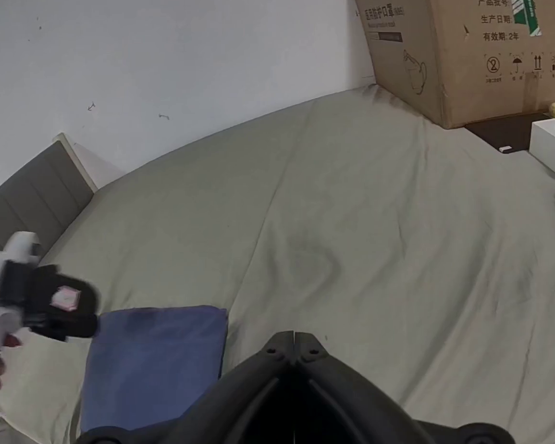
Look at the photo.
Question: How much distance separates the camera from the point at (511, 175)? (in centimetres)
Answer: 34.9 cm.

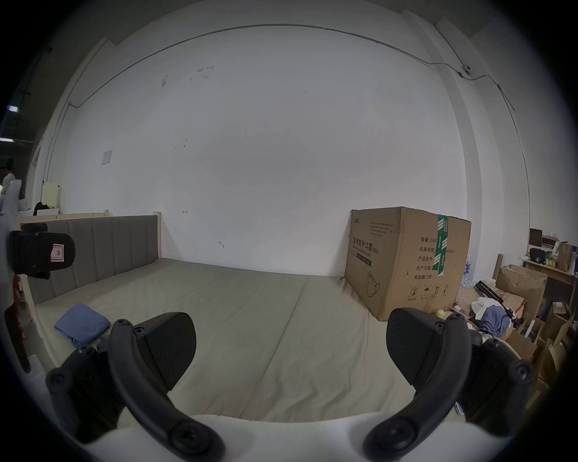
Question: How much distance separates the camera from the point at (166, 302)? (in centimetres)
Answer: 58.4 cm.

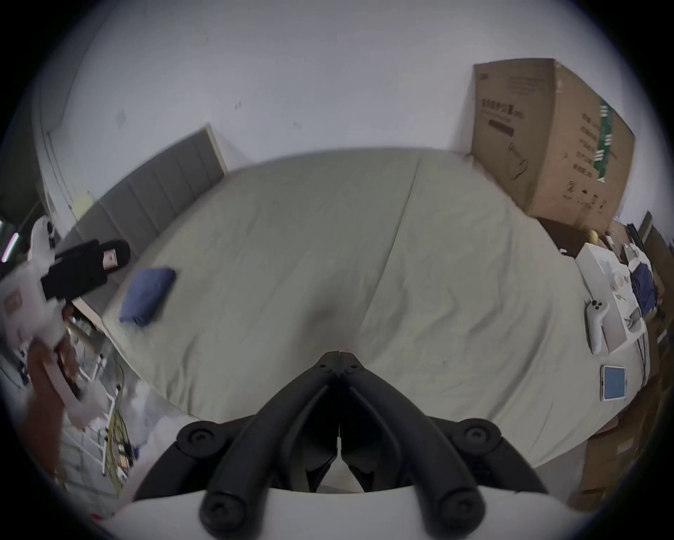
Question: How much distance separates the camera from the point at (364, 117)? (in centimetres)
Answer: 81.1 cm.

